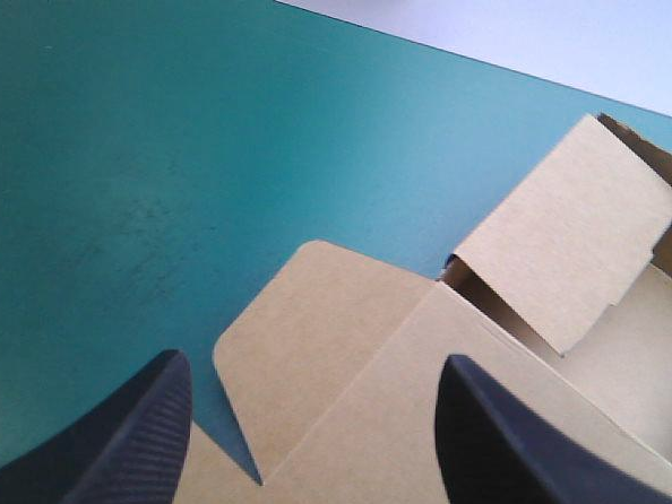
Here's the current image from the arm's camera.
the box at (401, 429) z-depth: 35.6 cm
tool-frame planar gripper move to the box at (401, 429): 5.7 cm right, 16.3 cm down
